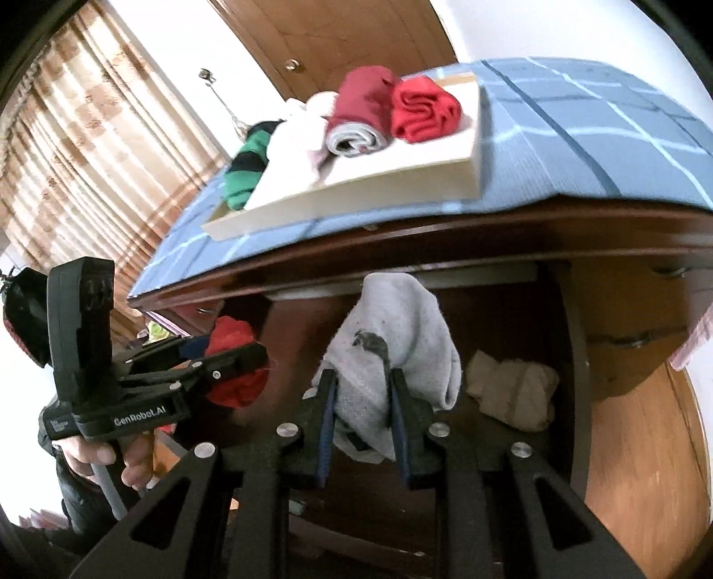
measured depth of the open drawer near (575,356):
0.14 m
lens-to-pixel (304,457) distance:
0.07 m
measured distance pixel (155,353) to the open drawer near (575,356):
0.31 m
depth of pixel (282,121):
0.29 m
pixel (303,459) depth from viewpoint:
0.07 m
